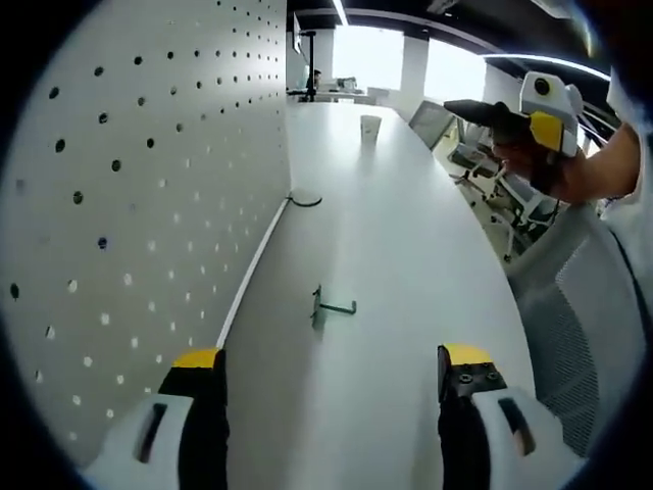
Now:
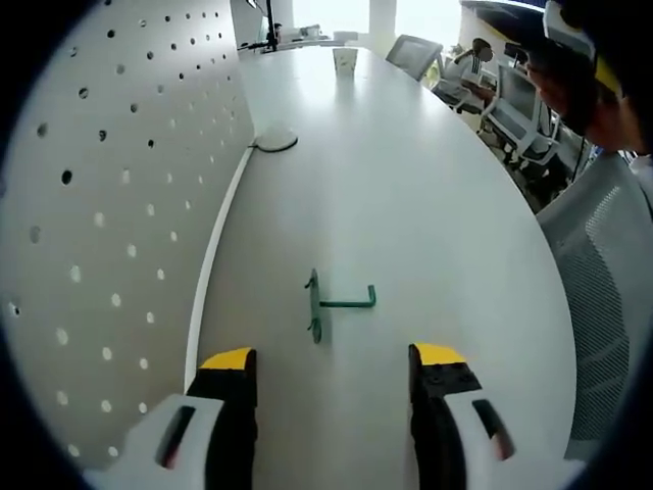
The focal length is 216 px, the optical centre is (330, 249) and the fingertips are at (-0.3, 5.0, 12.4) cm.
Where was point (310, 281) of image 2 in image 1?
[316, 290]
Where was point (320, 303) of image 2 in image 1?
[320, 304]
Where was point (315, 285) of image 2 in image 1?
[319, 294]
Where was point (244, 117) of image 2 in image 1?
[284, 165]
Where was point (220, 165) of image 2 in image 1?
[260, 205]
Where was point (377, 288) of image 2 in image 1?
[358, 303]
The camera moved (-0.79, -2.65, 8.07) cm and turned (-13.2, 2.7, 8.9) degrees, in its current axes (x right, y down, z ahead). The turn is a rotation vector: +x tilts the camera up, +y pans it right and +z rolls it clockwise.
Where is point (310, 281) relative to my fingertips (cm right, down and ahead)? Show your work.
Same point in image 1: (316, 290)
Lens distortion: small
Without the rotation = (316, 290) rotated by (13.2, -2.7, -8.9) degrees = (309, 242)
Parallax in y = 242 - 281 = -39 px
Pixels from centre = 242 - 249 = -7 px
Depth = (focal length * move down - pixels from centre * move ahead) / parallax = (216 * (-2.65) - (-7) * 8.07) / (-39) = (-572.4 - (-56.49)) / (-39) = -515.91 / (-39) = 13.2 cm
Right of the camera = (x - centre x) * depth / focal length = (310 - 330) * 13.2 / 216 = -1.2 cm
Down from the camera = (y - centre y) * depth / focal length = (281 - 249) * 13.2 / 216 = 2.0 cm
From the fingertips = (right, down, depth) - fingertips = (-1.2, 2.0, 13.2) - (-0.3, 5.0, 12.4) = (-0.9, -3.0, 0.8) cm
Between the fingers? no
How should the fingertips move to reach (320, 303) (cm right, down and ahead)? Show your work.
Same point in image 1: (320, 304)
Lens distortion: small
Without the rotation = (320, 304) rotated by (13.2, -2.7, -8.9) degrees = (315, 255)
Parallax in y = 255 - 303 = -48 px
Pixels from centre = 255 - 249 = 6 px
Depth = (focal length * move down - pixels from centre * move ahead) / parallax = (216 * (-2.65) - 6 * 8.07) / (-48) = (-572.4 - 48.42) / (-48) = -620.82 / (-48) = 12.9 cm
Right of the camera = (x - centre x) * depth / focal length = (320 - 330) * 12.9 / 216 = -0.6 cm
Down from the camera = (y - centre y) * depth / focal length = (303 - 249) * 12.9 / 216 = 3.2 cm
From the fingertips = (right, down, depth) - fingertips = (-0.6, 3.2, 12.9) - (-0.3, 5.0, 12.4) = (-0.3, -1.8, 0.5) cm
Between the fingers? maybe
